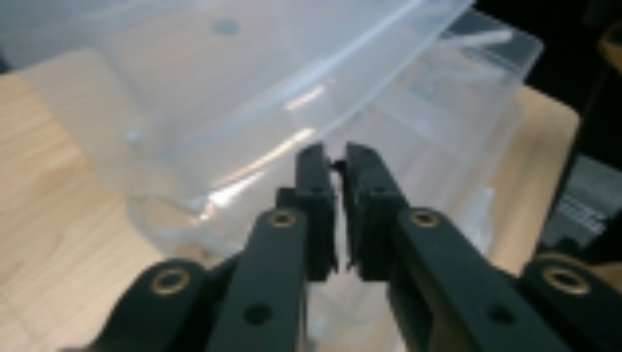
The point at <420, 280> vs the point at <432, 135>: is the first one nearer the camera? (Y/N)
Y
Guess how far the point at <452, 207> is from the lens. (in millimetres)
350 millimeters
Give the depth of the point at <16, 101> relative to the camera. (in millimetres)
359 millimeters
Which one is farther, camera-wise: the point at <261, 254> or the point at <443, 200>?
The point at <443, 200>
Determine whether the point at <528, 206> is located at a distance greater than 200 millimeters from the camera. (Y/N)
Y
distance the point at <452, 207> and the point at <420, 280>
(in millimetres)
317 millimeters
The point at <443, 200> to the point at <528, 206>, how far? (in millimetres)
109 millimeters
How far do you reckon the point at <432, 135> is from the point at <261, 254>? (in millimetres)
391 millimeters
